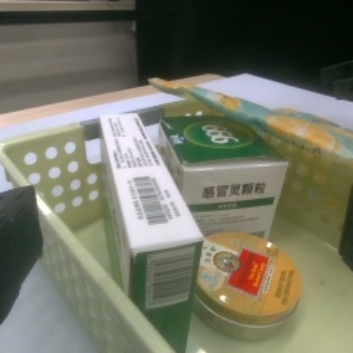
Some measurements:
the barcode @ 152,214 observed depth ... 13.4 cm
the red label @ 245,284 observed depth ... 19.4 cm
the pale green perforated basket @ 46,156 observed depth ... 22.8 cm
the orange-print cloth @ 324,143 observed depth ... 20.4 cm
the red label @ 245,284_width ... 1.7 cm
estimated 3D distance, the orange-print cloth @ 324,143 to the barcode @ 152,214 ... 13.4 cm
